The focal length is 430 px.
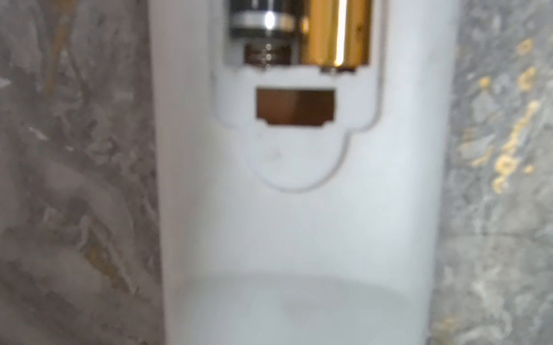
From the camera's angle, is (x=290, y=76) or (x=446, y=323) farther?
(x=446, y=323)

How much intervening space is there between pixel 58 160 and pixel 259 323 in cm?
5.6

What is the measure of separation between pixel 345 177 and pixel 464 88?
0.031 metres

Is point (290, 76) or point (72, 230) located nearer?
point (290, 76)

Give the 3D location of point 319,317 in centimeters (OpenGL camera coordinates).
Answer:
(0.7, -2.3, -7.2)

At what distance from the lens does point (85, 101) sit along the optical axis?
0.091 m

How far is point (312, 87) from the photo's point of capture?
6.6cm

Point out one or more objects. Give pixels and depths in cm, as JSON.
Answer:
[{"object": "remote", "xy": [298, 231], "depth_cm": 6.9}]

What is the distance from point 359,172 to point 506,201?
0.116 ft

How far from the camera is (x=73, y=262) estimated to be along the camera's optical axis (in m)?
0.098

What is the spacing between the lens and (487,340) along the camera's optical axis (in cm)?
8.7

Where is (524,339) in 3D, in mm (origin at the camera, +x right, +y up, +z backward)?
(52, -33, -86)

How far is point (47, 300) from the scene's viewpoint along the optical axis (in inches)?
3.96

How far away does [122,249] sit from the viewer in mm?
95

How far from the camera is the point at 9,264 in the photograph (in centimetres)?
10.0

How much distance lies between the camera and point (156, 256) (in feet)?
0.310
